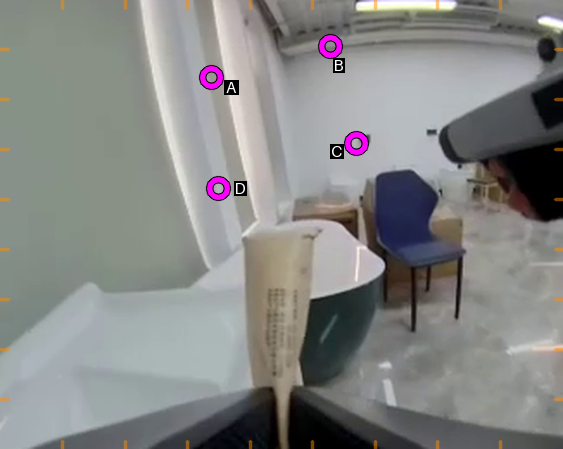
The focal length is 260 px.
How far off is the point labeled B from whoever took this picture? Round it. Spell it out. Eleven feet
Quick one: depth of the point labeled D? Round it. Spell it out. Four feet
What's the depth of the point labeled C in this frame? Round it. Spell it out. Thirteen feet
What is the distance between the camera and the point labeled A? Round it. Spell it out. Six feet
